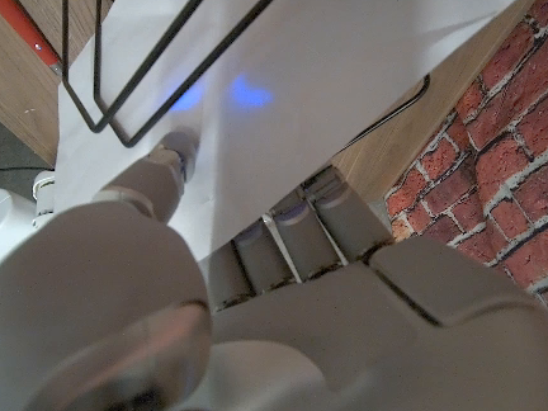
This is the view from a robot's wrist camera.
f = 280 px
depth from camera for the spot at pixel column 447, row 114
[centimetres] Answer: 59.9cm
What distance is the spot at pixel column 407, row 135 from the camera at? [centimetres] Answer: 62.6cm
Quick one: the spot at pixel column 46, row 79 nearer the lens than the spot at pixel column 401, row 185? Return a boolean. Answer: True
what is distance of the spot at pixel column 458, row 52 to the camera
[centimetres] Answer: 46.5cm
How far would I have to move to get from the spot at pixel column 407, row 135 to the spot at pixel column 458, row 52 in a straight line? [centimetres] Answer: 18.1cm
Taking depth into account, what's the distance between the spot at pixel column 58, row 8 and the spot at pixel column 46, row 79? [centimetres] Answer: 8.5cm
